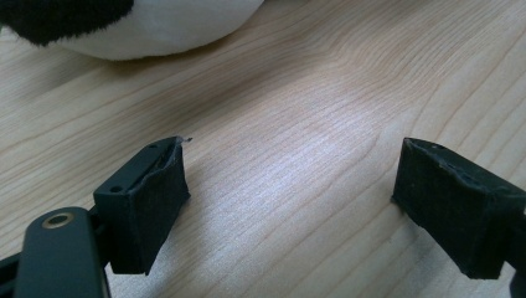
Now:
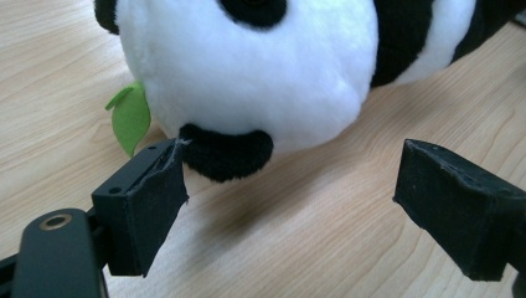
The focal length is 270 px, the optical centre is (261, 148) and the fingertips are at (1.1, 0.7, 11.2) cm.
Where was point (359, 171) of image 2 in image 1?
[319, 74]
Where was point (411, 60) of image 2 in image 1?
out of view
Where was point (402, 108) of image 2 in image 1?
[388, 0]
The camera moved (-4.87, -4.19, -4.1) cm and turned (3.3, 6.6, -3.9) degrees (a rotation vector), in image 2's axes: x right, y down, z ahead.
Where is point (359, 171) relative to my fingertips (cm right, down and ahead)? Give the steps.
Same point in image 1: (319, 74)
Lens distortion: small
Without the rotation = (319, 74) rotated by (-3.3, -6.6, 3.9) degrees = (291, 95)
Disparity in y = 95 − 171 = -76 px
Pixels from centre = 95 − 148 = -53 px
Depth = (focal length × move down − pixels from centre × move ahead) / disparity = (270 × (-4.19) − (-53) × (-4.1)) / (-76) = (-1131.3 − 217.3) / (-76) = -1348.6 / (-76) = 17.7 cm
Right of the camera = (x − centre x) × depth / focal length = (359 − 261) × 17.7 / 270 = 6.4 cm
Down from the camera = (y − centre y) × depth / focal length = (171 − 148) × 17.7 / 270 = 1.5 cm
From the fingertips = (right, down, depth) − fingertips = (6.4, 1.5, 17.7) − (1.1, 0.7, 11.2) = (5.3, 0.8, 6.5) cm
Between the fingers? no
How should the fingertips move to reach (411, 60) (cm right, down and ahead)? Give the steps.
Same point in image 1: out of view, so can't triangulate
Depth ≈ 13.1 cm
Right of the camera = (x − centre x) × depth / focal length = (411 − 261) × 13.1 / 270 = 7.3 cm
Down from the camera = (y − centre y) × depth / focal length = (60 − 148) × 13.1 / 270 = -4.3 cm
From the fingertips = (right, down, depth) − fingertips = (7.3, -4.3, 13.1) − (1.1, 0.7, 11.2) = (6.2, -5.0, 1.9) cm
Between the fingers? no
